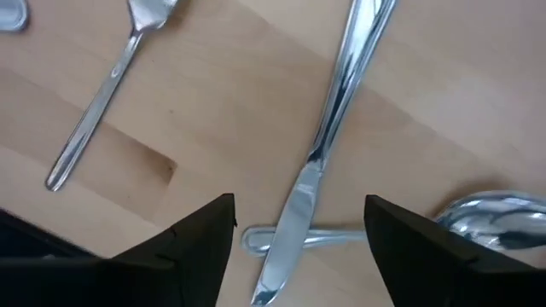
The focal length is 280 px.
From the wrist cam's point of view, where is the knife at (329, 129) relative to the gripper's aim, horizontally and vertically?

0.020 m to the right and 0.016 m up

What's the straight-line gap from fingertip to the fork at (98, 101)?

0.124 m

What is the distance between the camera and the knife at (329, 129)?

0.150 m

